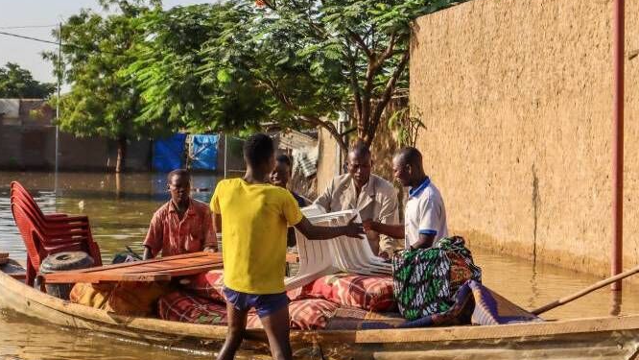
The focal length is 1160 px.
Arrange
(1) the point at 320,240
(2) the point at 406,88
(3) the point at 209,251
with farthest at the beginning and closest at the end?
(2) the point at 406,88, (3) the point at 209,251, (1) the point at 320,240

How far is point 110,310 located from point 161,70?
1282cm

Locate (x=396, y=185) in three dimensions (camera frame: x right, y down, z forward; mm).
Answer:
(1274, 95, 19129)

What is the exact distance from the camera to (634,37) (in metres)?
11.9

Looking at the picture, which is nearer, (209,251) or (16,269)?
(209,251)

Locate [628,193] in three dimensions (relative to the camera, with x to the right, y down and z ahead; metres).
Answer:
(3.20, 0.14, 11.90)

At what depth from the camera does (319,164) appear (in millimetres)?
26381

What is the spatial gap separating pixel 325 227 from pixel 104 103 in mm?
35289

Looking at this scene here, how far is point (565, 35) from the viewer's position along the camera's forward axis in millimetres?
13186

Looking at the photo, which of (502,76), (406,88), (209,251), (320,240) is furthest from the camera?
(406,88)

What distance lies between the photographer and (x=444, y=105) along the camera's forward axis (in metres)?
17.2

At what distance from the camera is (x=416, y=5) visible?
62.6 feet

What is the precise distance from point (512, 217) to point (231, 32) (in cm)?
792

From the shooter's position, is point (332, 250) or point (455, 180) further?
point (455, 180)

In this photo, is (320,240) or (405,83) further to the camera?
(405,83)

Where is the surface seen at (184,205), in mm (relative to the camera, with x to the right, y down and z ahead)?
(-1151, 221, 9986)

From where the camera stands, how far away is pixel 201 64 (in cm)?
2115

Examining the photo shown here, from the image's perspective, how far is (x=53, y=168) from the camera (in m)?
47.2

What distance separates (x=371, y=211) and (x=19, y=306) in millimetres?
3447

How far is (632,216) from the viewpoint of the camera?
38.7 feet

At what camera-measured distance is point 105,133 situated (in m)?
42.3

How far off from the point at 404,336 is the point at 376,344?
24 centimetres

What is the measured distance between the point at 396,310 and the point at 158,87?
1401cm
